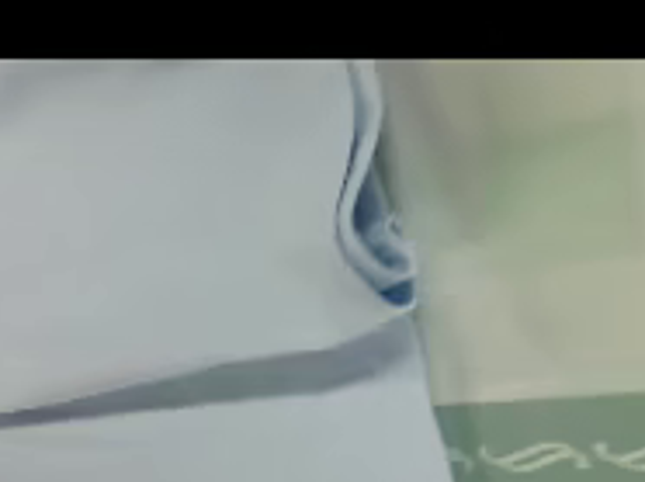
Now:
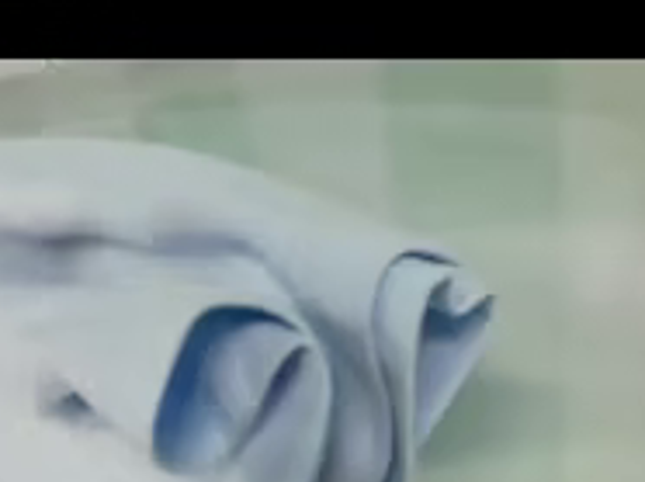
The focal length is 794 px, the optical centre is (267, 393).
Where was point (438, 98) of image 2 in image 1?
out of view
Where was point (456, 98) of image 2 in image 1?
out of view
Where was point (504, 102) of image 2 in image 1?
out of view
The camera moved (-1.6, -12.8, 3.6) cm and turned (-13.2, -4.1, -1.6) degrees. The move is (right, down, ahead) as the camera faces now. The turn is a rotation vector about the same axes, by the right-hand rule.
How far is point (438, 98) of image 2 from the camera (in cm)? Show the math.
In image 1: out of view, so can't triangulate
Depth by eye: about 17.2 cm
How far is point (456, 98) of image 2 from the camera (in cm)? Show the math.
In image 1: out of view, so can't triangulate
Depth by eye: about 17.0 cm
